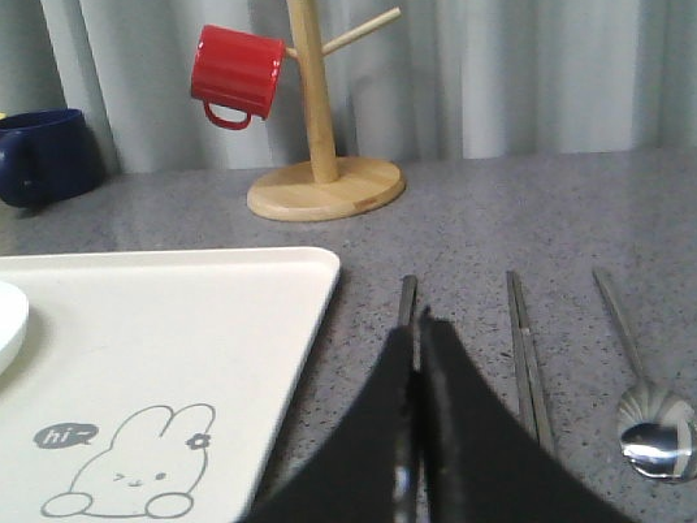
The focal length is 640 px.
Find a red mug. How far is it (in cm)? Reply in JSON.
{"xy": [236, 70], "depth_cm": 54.0}
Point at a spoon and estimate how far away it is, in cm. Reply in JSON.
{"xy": [661, 431], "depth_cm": 29.2}
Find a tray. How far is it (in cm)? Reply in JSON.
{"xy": [146, 389], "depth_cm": 35.1}
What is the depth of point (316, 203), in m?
0.564
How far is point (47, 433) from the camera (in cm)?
32.4
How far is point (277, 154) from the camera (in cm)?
70.7
